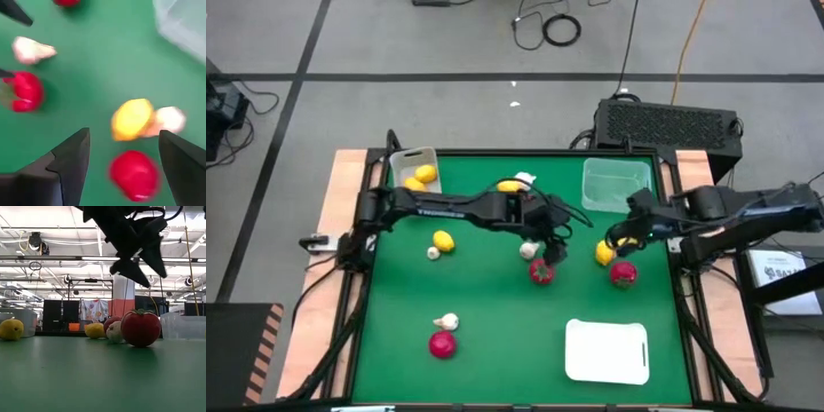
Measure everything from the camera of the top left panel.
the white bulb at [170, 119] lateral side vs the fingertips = right
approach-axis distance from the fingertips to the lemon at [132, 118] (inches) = 5.2
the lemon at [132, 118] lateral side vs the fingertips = right
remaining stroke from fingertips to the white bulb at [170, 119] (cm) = 13.2
